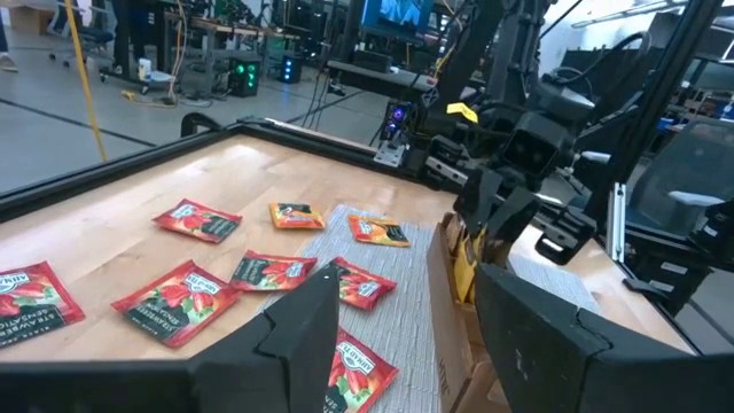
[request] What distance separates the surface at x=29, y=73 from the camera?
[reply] Estimated at 305 centimetres.
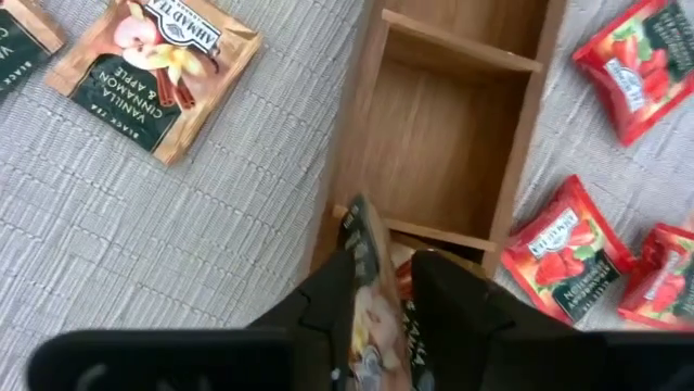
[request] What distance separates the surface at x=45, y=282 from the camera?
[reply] Estimated at 17 centimetres.
